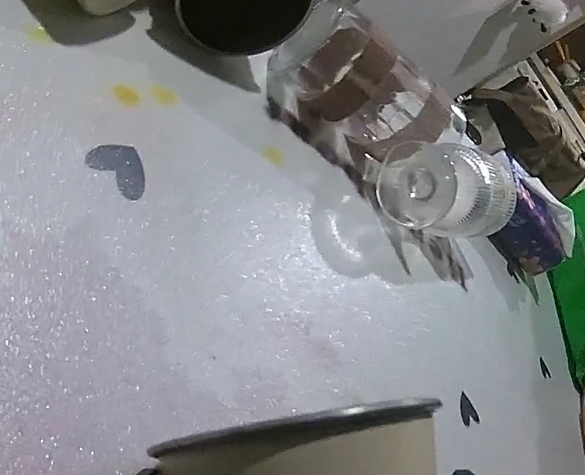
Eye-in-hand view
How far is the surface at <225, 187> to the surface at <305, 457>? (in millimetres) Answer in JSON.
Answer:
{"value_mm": 169}
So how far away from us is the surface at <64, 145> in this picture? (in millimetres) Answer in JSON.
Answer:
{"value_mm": 194}
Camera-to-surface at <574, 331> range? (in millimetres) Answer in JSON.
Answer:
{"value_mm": 562}
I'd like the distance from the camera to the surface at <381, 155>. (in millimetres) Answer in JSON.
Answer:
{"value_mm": 362}
